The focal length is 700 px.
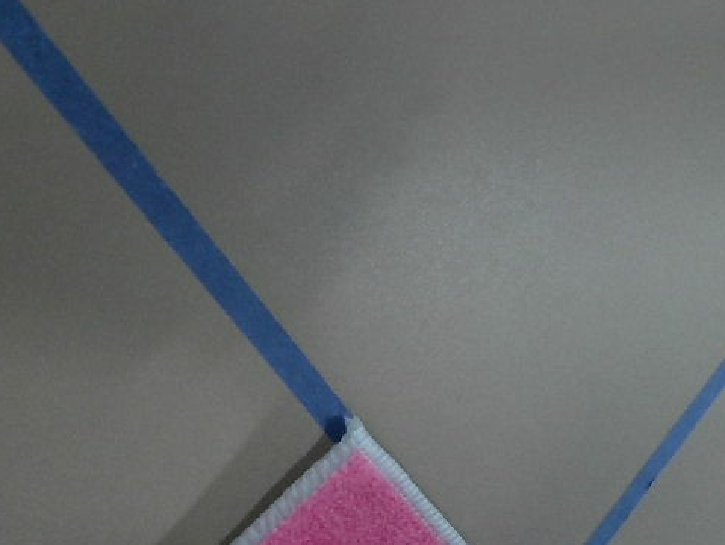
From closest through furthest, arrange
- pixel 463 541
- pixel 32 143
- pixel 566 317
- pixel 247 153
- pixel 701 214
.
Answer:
1. pixel 32 143
2. pixel 247 153
3. pixel 463 541
4. pixel 566 317
5. pixel 701 214

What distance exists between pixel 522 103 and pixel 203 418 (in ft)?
0.50

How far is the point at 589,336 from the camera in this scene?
0.27 m

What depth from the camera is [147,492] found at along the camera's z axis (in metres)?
0.20

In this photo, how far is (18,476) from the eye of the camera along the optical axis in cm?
18.3

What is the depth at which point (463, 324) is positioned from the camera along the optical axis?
246 millimetres

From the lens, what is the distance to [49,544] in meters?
0.19

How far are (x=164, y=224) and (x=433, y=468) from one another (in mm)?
123

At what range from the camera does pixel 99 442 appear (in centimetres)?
19.2

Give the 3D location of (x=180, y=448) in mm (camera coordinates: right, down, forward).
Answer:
(-53, 51, 202)

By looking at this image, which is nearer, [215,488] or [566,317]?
[215,488]

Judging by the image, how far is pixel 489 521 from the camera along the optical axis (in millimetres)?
255

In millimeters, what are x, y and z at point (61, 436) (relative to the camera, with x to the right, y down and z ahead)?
(-81, 44, 187)

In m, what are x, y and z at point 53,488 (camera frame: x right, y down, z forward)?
(-0.084, 0.058, 0.187)

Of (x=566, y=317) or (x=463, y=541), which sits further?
(x=566, y=317)

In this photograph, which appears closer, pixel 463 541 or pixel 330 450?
pixel 330 450

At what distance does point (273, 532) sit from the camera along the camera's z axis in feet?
0.70

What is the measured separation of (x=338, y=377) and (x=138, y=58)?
111mm

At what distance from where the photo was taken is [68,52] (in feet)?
0.60

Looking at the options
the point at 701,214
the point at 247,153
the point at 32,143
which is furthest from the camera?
the point at 701,214

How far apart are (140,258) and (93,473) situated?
0.06 m

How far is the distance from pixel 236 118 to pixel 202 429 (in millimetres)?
91

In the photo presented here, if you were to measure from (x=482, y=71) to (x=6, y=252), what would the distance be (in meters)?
0.16
